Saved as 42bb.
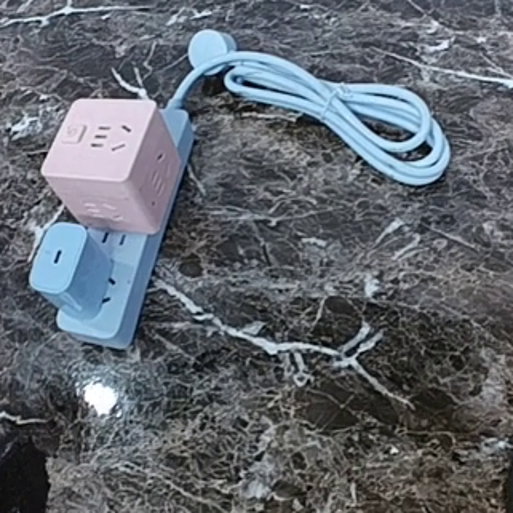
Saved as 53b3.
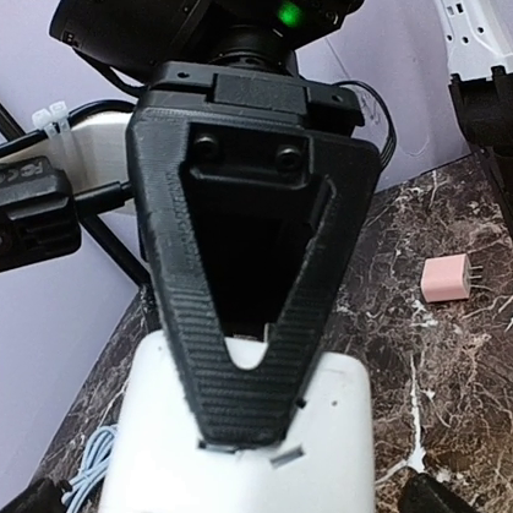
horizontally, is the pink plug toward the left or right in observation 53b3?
right
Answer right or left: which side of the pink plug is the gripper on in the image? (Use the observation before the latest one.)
right
